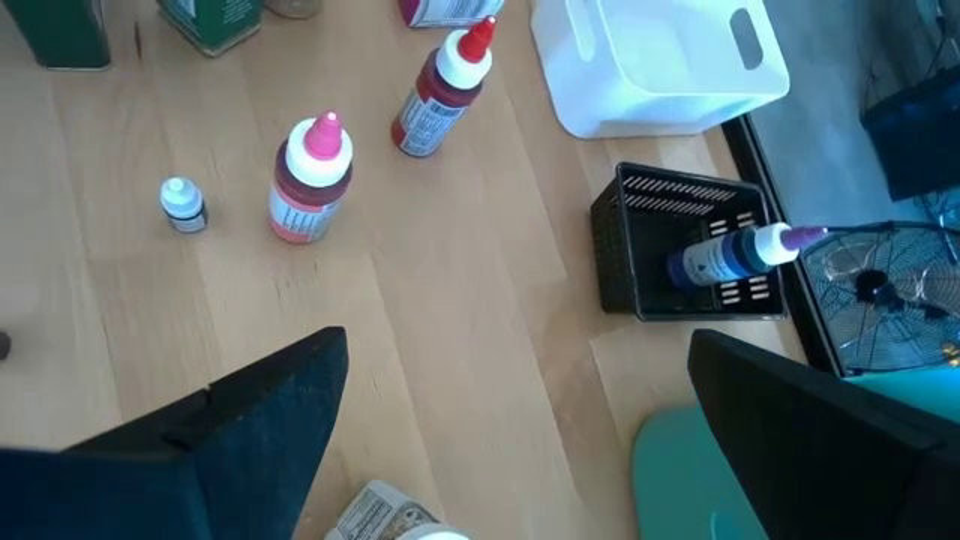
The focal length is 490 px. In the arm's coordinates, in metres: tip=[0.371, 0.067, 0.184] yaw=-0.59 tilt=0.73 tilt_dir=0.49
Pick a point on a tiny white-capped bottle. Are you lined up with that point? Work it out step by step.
Tiny white-capped bottle: pixel (182, 203)
Going straight down, the gripper lands at: (363, 383)
Gap right in the picture ≈ -0.101 m
Gap up in the picture ≈ 0.082 m
Picture right, in the arm's axes = (cos(yaw), sin(yaw)) = (cos(-0.59), sin(-0.59)) = (0.831, -0.556)
Picture up, in the arm's axes = (-sin(yaw), cos(yaw)) = (0.556, 0.831)
Move = gap right * picture right + gap up * picture up = -0.101 * (0.831, -0.556) + 0.082 * (0.556, 0.831) = (-0.038, 0.124) m
New position = tip + move = (0.371, 0.067) + (-0.038, 0.124) = (0.333, 0.191) m
Distance to move = sqrt((-0.038)^2 + 0.124^2) = 0.130 m
Lined up (within 0.02 m)? 0.130 >= 0.02, so no
